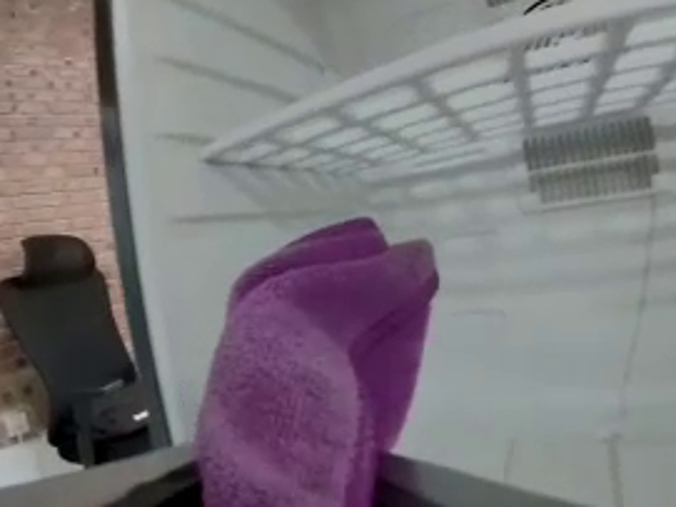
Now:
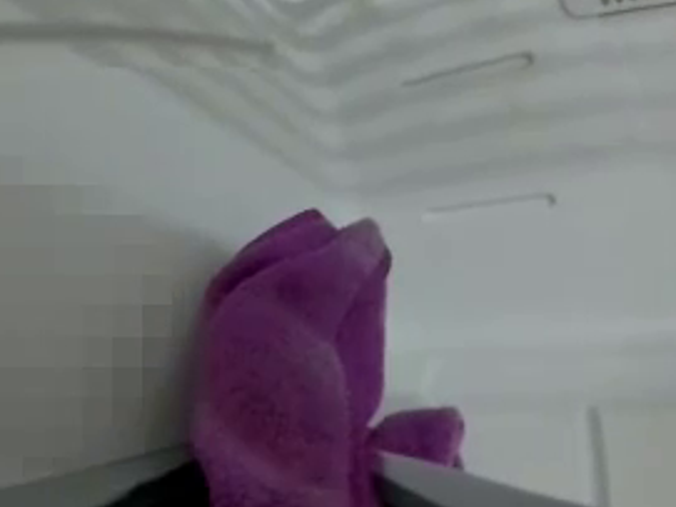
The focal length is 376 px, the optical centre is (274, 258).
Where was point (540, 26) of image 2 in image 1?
[504, 214]
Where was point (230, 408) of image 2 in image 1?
on the gripper
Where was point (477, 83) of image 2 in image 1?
[465, 244]
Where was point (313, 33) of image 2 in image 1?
[376, 201]
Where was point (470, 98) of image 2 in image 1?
[460, 252]
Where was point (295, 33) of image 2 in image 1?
[365, 200]
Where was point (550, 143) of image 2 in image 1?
[504, 281]
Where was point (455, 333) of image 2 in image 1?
[443, 392]
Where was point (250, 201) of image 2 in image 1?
hidden
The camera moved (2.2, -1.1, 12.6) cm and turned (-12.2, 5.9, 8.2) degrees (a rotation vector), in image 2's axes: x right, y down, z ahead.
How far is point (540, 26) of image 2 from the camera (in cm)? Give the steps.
In image 1: (504, 214)
Lens distortion: too large to triangulate
Estimated depth ≈ 11.8 cm
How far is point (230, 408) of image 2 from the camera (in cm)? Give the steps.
In image 1: it moves with the camera, so can't triangulate
Estimated depth ≈ 8.5 cm
